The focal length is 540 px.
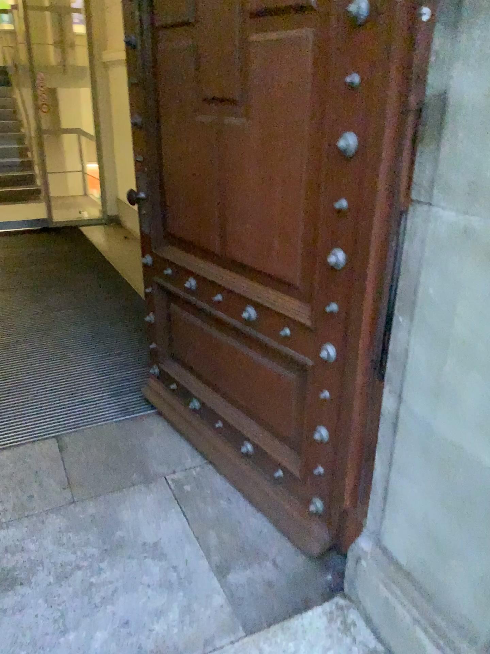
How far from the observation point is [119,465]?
236cm

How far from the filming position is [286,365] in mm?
1878

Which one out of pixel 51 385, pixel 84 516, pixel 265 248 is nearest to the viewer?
pixel 265 248

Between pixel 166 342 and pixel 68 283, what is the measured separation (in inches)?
87.4

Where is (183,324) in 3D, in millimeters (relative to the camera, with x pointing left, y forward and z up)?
(273, 2455, -21)

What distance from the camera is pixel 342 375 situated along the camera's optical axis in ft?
5.37

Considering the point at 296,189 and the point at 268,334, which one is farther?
the point at 268,334

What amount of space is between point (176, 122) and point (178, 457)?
1.42m

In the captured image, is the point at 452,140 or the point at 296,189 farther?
the point at 296,189

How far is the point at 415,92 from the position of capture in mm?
1270

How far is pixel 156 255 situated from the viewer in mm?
2443

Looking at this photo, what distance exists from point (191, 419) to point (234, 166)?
3.95ft

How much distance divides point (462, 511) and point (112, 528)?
1.27 metres

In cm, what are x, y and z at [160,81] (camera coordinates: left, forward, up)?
(33, 212, 93)

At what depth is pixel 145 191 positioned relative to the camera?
2342mm

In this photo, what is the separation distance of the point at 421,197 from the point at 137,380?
214 centimetres

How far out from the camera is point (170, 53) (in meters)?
2.03

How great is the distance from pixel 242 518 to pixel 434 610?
0.82 m

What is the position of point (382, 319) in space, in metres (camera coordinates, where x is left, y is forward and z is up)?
(-0.38, 1.50, 0.00)

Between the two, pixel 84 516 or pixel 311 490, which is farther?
pixel 84 516

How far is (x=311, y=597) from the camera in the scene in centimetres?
176

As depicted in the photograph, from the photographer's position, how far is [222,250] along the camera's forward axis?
2045mm

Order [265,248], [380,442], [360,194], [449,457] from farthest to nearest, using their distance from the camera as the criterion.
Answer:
[265,248] → [380,442] → [360,194] → [449,457]
